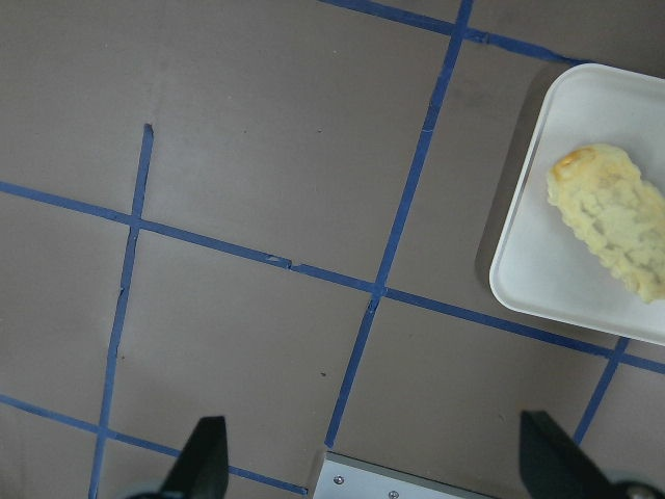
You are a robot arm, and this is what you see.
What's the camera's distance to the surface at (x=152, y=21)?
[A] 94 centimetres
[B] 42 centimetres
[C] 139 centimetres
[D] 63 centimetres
B
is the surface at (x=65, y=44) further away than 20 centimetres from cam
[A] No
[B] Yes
B
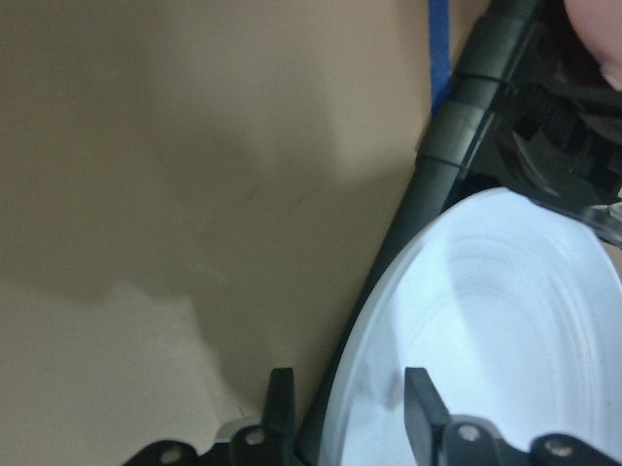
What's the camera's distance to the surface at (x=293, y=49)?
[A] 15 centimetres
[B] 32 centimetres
A
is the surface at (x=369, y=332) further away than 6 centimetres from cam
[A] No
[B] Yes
B
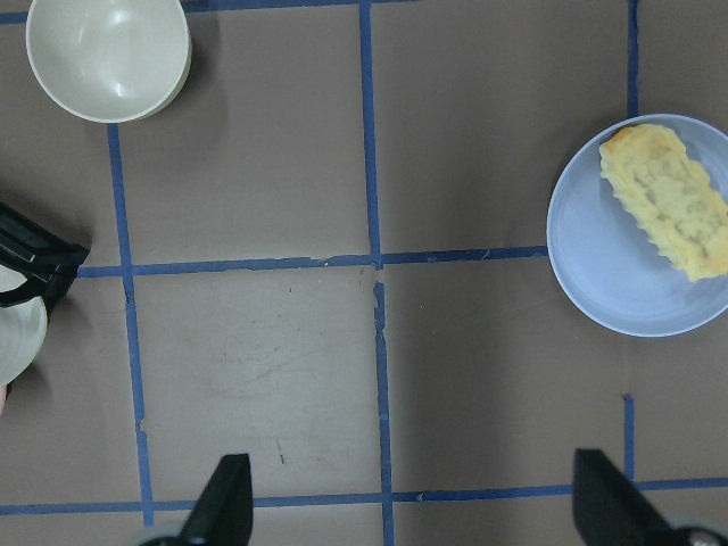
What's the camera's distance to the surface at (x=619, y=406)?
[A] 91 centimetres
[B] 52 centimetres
B
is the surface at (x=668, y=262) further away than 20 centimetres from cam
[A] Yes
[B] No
A
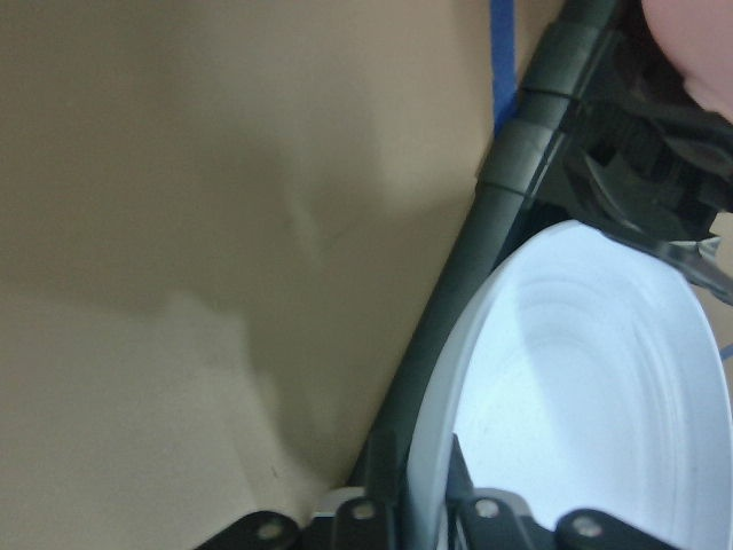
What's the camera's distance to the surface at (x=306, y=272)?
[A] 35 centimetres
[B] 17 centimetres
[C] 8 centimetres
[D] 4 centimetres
B
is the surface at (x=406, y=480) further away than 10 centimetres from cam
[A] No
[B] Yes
B
